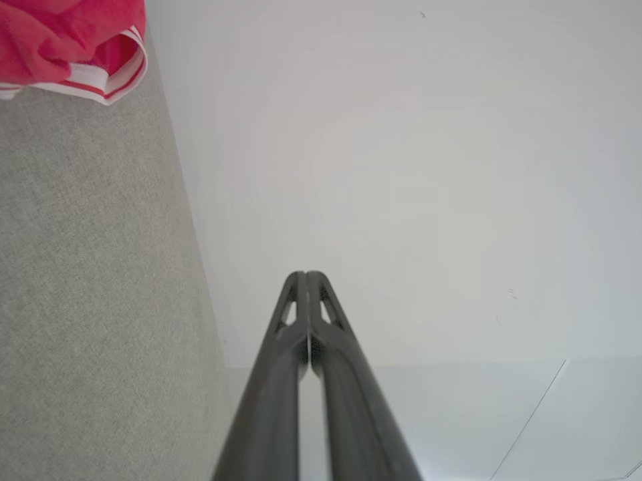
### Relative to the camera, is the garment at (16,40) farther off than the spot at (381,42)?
no

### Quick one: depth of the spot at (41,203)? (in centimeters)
It's roughly 17.2cm from the lens.

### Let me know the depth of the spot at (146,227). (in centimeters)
Close to 28.6cm.

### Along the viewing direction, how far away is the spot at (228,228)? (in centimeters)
I'd estimate 63.6cm.

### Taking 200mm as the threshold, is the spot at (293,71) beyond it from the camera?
yes

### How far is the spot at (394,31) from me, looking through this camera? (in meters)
I'd say 0.446m.

